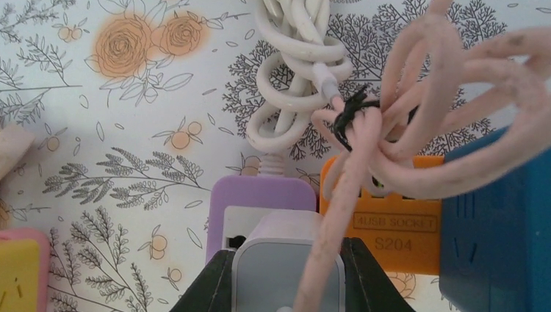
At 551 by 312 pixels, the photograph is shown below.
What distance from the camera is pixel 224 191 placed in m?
0.145

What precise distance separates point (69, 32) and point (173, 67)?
8.5cm

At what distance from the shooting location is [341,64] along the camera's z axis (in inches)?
6.01

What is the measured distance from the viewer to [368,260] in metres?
0.080

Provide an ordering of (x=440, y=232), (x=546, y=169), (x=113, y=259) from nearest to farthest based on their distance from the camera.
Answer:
1. (x=546, y=169)
2. (x=440, y=232)
3. (x=113, y=259)

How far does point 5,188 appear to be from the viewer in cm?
19.9

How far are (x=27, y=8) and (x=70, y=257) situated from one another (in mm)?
179

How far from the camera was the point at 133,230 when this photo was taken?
7.13 inches

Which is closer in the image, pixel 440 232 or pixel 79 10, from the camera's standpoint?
pixel 440 232

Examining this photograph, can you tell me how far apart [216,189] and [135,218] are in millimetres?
69

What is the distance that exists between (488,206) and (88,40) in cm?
23.8

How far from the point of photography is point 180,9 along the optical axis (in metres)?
0.199

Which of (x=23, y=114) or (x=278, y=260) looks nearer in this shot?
(x=278, y=260)

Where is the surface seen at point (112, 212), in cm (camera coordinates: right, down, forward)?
(-9.8, 3.4, 18.5)

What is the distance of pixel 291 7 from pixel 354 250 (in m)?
0.120

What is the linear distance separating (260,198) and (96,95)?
0.136 m

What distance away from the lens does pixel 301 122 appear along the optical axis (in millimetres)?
158

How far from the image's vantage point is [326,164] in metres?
0.155

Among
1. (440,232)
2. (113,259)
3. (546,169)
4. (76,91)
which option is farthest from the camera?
(76,91)

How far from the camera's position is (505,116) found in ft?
0.527

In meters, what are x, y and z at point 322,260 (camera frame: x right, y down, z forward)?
(0.012, 0.026, 0.080)

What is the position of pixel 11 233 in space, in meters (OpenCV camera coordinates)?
(-0.143, 0.042, 0.164)

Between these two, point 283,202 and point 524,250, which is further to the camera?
point 283,202
